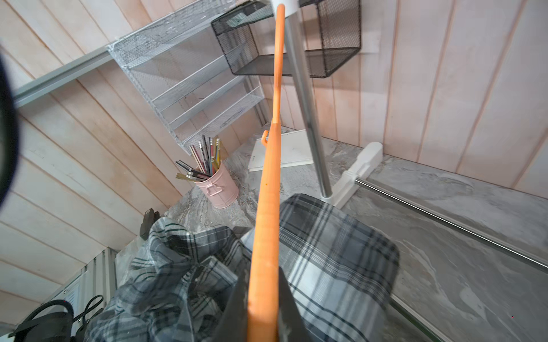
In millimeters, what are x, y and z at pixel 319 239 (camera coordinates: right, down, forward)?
(63, 74, 215)

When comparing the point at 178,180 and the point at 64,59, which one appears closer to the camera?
the point at 64,59

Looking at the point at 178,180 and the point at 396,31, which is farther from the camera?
the point at 178,180

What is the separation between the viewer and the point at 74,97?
497mm

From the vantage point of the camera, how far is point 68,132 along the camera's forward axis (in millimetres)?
509

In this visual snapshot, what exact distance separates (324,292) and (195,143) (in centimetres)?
53.0

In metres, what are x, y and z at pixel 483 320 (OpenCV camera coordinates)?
(0.292, 0.187, 0.253)

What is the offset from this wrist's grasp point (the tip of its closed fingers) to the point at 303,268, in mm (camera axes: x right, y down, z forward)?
(43, 49, 110)

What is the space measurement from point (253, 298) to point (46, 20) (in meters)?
0.706

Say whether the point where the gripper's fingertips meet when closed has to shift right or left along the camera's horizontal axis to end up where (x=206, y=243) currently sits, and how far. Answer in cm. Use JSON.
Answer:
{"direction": "left", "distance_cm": 7.7}

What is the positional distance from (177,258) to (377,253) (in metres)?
0.218

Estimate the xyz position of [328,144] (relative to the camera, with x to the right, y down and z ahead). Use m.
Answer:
(0.205, -0.072, 0.604)

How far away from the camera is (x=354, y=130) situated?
0.568 metres

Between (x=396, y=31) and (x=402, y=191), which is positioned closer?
(x=396, y=31)

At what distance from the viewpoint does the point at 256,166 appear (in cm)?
65.3

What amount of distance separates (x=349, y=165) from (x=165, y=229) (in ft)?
1.480

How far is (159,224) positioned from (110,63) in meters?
0.499

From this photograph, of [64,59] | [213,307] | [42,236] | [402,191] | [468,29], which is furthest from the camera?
[42,236]

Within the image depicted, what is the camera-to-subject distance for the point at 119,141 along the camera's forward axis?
585 mm

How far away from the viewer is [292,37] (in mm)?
228

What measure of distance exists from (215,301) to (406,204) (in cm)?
39.1

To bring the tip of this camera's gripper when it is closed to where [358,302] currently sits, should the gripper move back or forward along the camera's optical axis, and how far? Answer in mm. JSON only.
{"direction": "forward", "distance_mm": 72}

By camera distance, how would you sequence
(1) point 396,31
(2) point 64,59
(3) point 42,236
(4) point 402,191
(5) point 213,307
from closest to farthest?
(5) point 213,307 → (1) point 396,31 → (4) point 402,191 → (2) point 64,59 → (3) point 42,236

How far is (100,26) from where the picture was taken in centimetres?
48.9

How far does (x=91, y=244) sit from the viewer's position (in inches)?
24.40

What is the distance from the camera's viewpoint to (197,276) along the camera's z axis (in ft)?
0.648

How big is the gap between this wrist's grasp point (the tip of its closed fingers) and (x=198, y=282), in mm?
136
